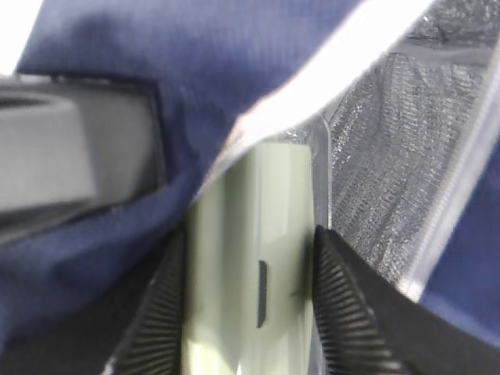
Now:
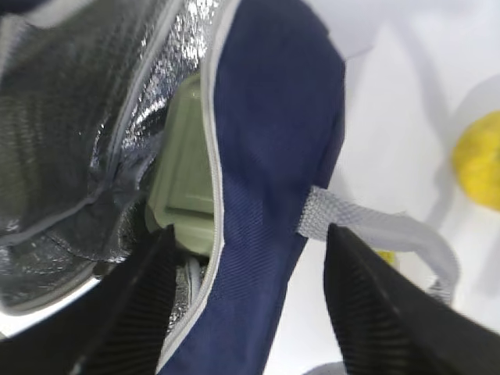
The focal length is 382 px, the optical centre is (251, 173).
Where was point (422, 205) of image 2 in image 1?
out of view
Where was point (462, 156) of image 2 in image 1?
out of view
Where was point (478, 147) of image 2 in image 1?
out of view
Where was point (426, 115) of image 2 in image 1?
out of view
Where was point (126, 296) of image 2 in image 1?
on the gripper
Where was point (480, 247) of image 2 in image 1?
out of view
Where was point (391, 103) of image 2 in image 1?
out of view
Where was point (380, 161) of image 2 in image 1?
out of view
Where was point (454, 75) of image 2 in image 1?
out of view
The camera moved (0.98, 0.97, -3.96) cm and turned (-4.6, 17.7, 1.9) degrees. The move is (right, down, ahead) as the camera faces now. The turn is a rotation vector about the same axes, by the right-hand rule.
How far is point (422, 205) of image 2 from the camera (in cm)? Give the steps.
In image 1: out of view, so can't triangulate
Depth by eye: about 33.8 cm
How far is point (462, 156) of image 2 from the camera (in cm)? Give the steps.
In image 1: out of view, so can't triangulate
Depth by eye: about 27.2 cm
